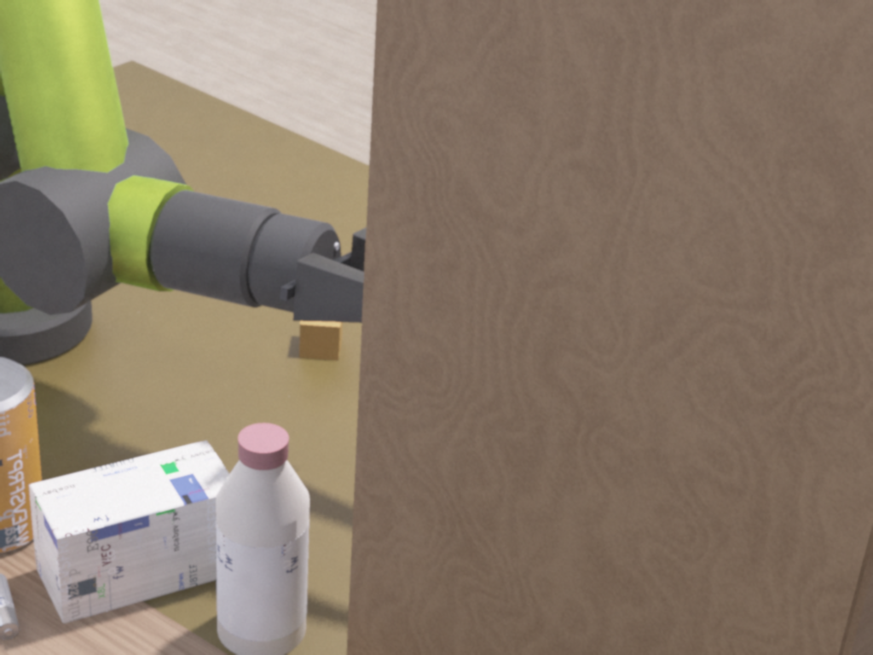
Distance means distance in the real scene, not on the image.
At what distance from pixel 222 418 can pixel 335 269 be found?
26.2 cm

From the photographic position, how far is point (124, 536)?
1.038 metres

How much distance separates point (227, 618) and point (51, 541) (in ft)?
0.395

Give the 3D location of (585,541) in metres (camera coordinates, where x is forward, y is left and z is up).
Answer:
(0.777, -0.070, -0.101)

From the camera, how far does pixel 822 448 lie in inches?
25.51

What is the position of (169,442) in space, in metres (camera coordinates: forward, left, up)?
(1.225, 0.199, -0.086)

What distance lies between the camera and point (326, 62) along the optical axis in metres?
3.931

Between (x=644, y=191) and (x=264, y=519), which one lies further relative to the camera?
(x=264, y=519)

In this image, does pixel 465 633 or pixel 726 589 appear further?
pixel 465 633

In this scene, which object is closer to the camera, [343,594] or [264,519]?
[264,519]

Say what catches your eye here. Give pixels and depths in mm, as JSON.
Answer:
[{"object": "bottle", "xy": [262, 547], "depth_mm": 990}, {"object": "block", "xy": [320, 340], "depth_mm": 1323}]

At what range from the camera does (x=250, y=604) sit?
3.328ft

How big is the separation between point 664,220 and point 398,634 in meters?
0.356

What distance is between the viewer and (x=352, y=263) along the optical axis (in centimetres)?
111.4

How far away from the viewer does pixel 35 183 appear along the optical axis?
3.575 feet

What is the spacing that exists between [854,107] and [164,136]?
1158 mm

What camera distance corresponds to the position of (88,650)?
1.033 m

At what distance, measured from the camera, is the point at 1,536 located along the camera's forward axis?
1092 mm
